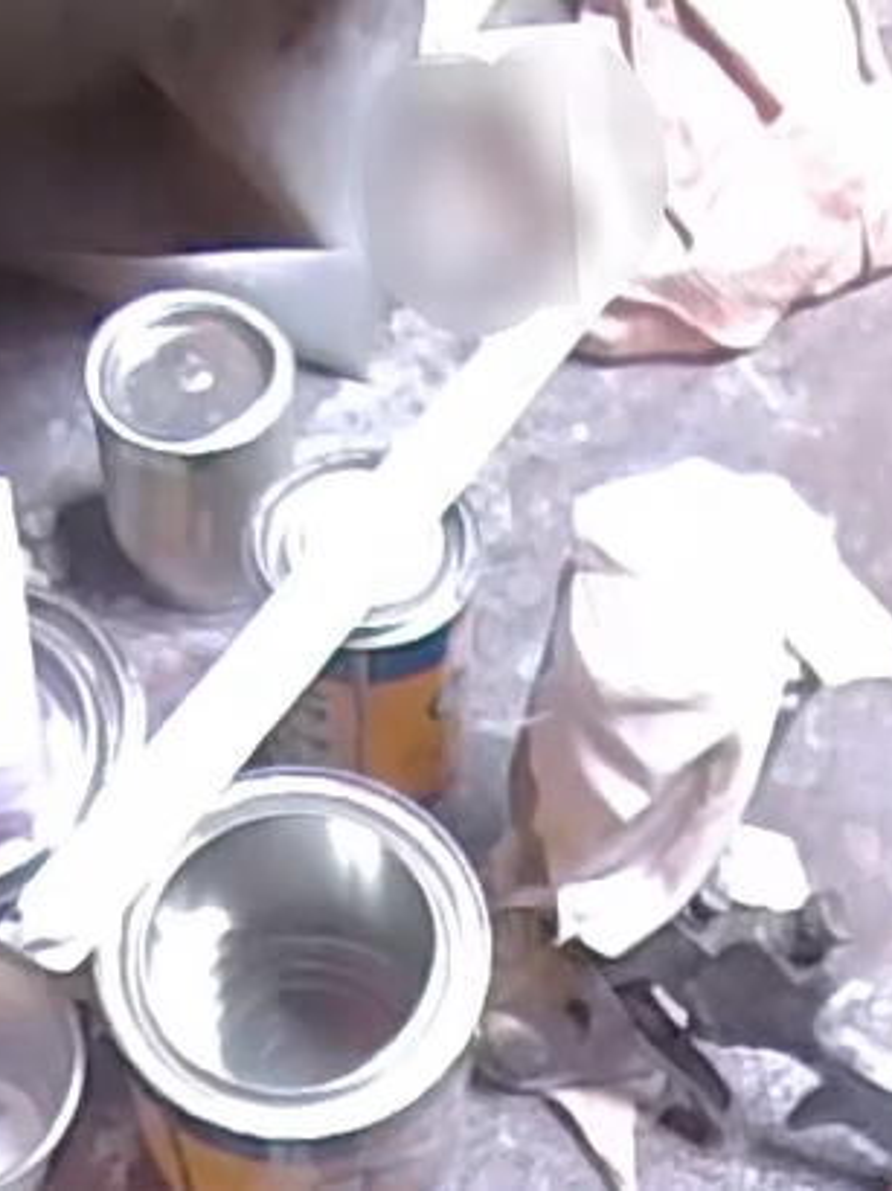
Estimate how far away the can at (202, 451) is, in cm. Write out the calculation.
Edges: (190, 290), (190, 608)
Physical size ≈ 12.0 cm
Apparent size = 608 - 290 = 318 px
Focal length ≈ 1830 px
Distance = focal length × physical size / apparent size = 1830 × 12.0 / 318 = 69.1 cm
